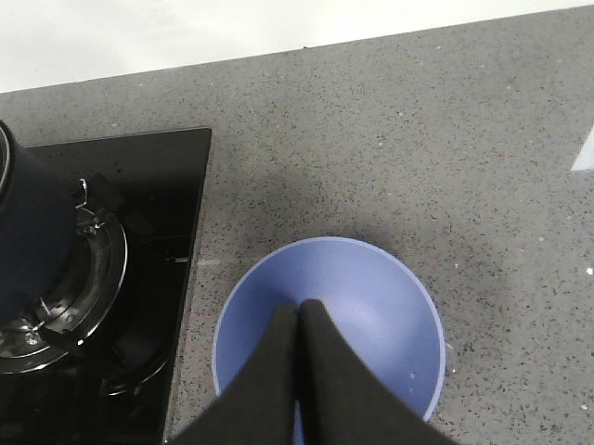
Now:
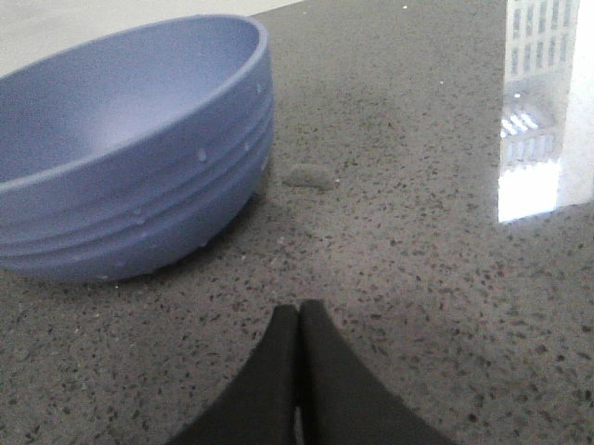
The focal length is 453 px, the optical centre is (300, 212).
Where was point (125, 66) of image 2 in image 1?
[317, 255]
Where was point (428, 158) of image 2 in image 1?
[523, 363]
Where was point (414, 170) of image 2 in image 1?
[512, 373]
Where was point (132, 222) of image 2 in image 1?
out of view
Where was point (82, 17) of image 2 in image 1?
[213, 27]
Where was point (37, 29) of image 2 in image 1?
[171, 35]
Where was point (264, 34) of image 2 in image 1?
[441, 340]
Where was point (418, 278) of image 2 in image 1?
out of view
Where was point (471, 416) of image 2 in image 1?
out of view
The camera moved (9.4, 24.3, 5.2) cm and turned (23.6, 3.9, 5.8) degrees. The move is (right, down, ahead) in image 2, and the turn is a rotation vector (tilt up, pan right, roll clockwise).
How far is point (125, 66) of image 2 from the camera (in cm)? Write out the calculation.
Match in image 1: (317, 255)
Lens distortion: small
Corrected for the turn = (317, 255) rotated by (-23.6, -3.9, -5.8) degrees = (301, 462)
Disparity in y = 462 − 66 = 396 px
Pixels from centre = 462 − 212 = 250 px
Depth = (focal length × move down − pixels from centre × move ahead) / disparity = (453 × 24.3 − 250 × 5.2) / 396 = (11007.9 − 1300) / 396 = 9707.9 / 396 = 24.5 cm
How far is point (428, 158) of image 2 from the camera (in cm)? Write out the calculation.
Match in image 1: (523, 363)
Lens distortion: small
Corrected for the turn = (523, 363) rotated by (-23.6, -3.9, -5.8) degrees = (564, 577)
Disparity in y = 577 − 158 = 419 px
Pixels from centre = 577 − 212 = 365 px
Depth = (focal length × move down − pixels from centre × move ahead) / disparity = (453 × 24.3 − 365 × 5.2) / 419 = (11007.9 − 1898) / 419 = 9109.9 / 419 = 21.7 cm
